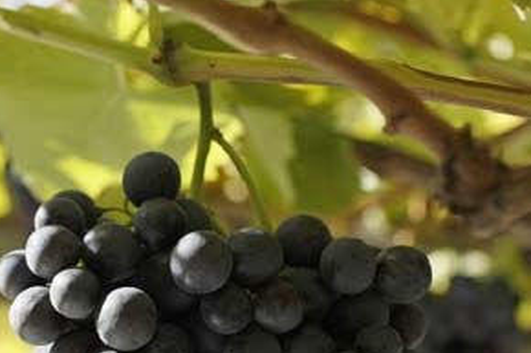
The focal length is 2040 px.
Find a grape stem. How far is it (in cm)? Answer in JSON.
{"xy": [204, 138], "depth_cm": 53.4}
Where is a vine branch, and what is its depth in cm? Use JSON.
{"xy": [268, 41], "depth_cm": 51.8}
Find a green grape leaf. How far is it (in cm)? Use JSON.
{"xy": [74, 114], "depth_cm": 63.7}
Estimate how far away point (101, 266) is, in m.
0.491
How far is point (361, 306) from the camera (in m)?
0.492
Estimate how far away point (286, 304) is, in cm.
47.9
